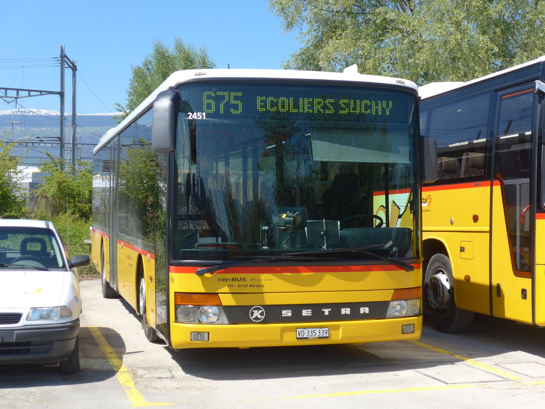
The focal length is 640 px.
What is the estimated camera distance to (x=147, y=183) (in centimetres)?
791

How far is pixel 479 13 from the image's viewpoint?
17562mm

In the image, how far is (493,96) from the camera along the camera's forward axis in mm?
8500

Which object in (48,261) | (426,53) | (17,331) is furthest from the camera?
(426,53)

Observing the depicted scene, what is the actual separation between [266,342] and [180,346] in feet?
2.84

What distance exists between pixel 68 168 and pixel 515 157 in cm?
2466

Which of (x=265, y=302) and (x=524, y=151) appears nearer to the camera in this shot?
(x=265, y=302)

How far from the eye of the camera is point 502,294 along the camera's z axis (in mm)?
8023

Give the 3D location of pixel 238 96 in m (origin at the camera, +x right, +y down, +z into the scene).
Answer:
(-0.35, -1.11, 6.54)

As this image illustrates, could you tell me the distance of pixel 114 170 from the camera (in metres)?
11.0

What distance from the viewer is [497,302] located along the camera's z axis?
8102 mm

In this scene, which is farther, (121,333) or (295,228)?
(121,333)

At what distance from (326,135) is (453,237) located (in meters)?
3.39

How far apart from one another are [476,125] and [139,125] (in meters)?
4.63

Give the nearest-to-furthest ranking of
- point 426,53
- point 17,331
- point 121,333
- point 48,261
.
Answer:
point 17,331 → point 48,261 → point 121,333 → point 426,53

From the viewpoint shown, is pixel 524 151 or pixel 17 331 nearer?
pixel 17 331

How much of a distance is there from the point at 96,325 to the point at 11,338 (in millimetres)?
3914

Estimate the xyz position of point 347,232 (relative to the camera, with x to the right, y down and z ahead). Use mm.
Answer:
(780, 292, 6664)

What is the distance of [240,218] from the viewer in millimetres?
6383

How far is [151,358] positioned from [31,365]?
1347mm

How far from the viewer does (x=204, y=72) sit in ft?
21.4

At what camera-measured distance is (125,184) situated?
31.7 feet

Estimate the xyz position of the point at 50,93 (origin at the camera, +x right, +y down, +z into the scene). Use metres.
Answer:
(-13.49, -6.75, 38.81)
